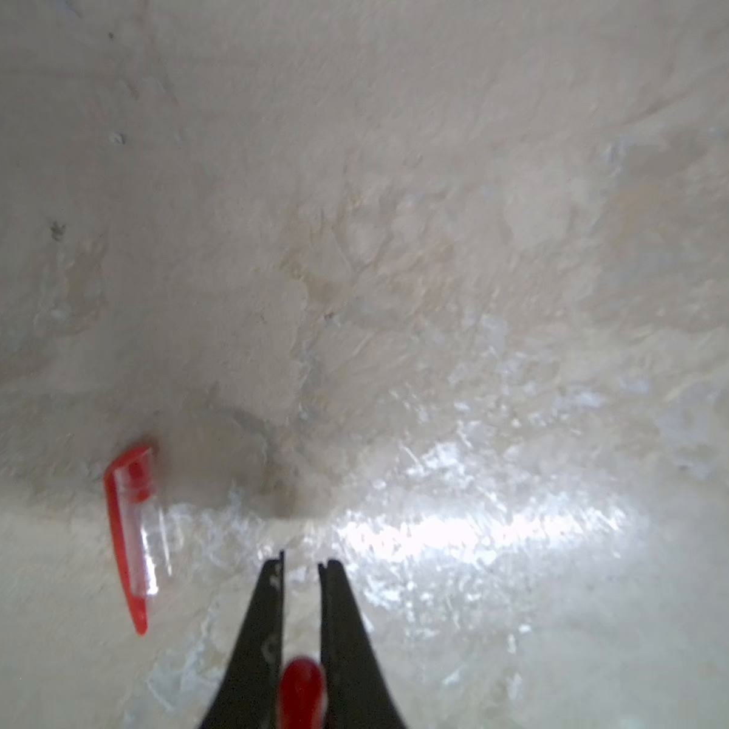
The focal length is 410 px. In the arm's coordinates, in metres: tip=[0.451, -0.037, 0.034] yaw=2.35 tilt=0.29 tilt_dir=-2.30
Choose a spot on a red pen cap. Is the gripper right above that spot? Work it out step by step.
Red pen cap: at (301, 688)
Where the gripper would land: (302, 541)
Gap right in the image ~ 0.001 m
Gap up in the image ~ 0.011 m (measured parallel to the ground, though from here the point appears below the landing spot)
Image right, in the arm's axes = (cos(yaw), sin(yaw)) = (cos(2.35), sin(2.35)) = (-0.703, 0.711)
Image up, in the arm's axes = (-sin(yaw), cos(yaw)) = (-0.711, -0.703)
Move = gap right * image right + gap up * image up = 0.001 * (-0.703, 0.711) + 0.011 * (-0.711, -0.703) = (-0.009, -0.007) m
New position = tip + move = (0.451, -0.037) + (-0.009, -0.007) = (0.442, -0.044) m
Length of the move = sqrt((-0.009)**2 + (-0.007)**2) = 0.011 m
Lined up (within 0.02 m)? 0.011 < 0.02, so yes
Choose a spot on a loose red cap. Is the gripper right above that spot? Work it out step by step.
Loose red cap: at (132, 524)
Where the gripper would land: (302, 541)
Gap right in the image ~ -0.043 m
Gap up in the image ~ 0.008 m
Image right, in the arm's axes = (cos(yaw), sin(yaw)) = (cos(2.35), sin(2.35)) = (-0.703, 0.711)
Image up, in the arm's axes = (-sin(yaw), cos(yaw)) = (-0.711, -0.703)
Move = gap right * image right + gap up * image up = -0.043 * (-0.703, 0.711) + 0.008 * (-0.711, -0.703) = (0.025, -0.036) m
New position = tip + move = (0.451, -0.037) + (0.025, -0.036) = (0.476, -0.073) m
Length of the move = sqrt(0.025**2 + (-0.036)**2) = 0.044 m
Lined up (within 0.02 m)? 0.044 >= 0.02, so no
